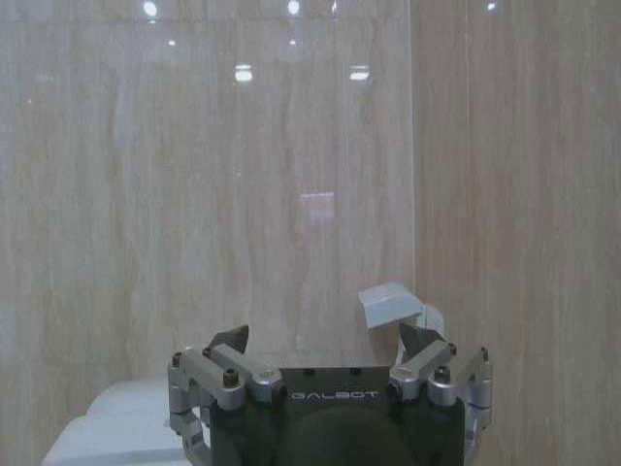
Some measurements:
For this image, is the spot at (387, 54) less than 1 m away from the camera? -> yep
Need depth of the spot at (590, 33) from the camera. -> around 0.296 m
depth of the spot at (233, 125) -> around 0.731 m
